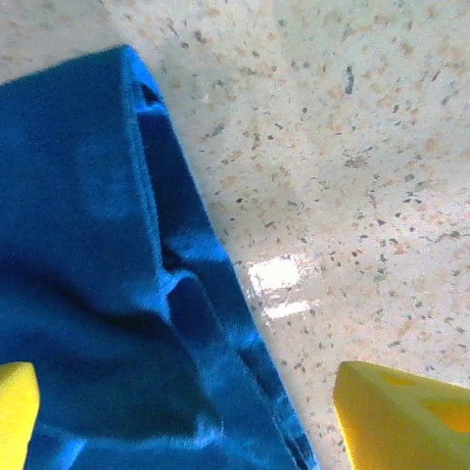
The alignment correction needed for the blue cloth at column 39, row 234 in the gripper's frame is 43 millimeters to the left and 23 millimeters up.
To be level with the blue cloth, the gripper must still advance 35 millimeters.
